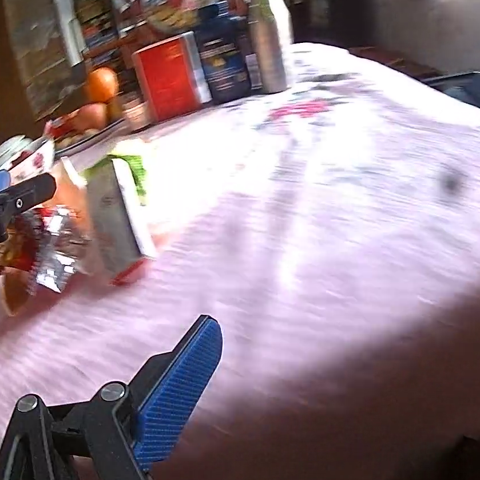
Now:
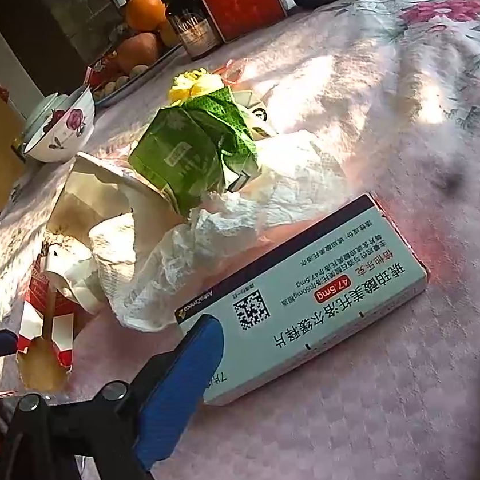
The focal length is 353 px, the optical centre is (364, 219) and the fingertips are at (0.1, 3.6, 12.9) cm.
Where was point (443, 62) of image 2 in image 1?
[275, 145]
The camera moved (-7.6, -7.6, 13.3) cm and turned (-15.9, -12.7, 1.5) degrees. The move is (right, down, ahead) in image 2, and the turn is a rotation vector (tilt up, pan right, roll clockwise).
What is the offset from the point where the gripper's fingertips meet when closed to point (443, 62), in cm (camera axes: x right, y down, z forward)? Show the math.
Match in image 1: (275, 145)
Lens distortion: too large to triangulate
Estimated depth ≈ 22.7 cm
Right of the camera ≈ 5.6 cm
Down from the camera ≈ -11.1 cm
From the fingertips = (right, down, depth) − fingertips = (5.6, -11.1, 22.7) − (0.1, 3.6, 12.9) = (5.5, -14.7, 9.8) cm
Between the fingers? no
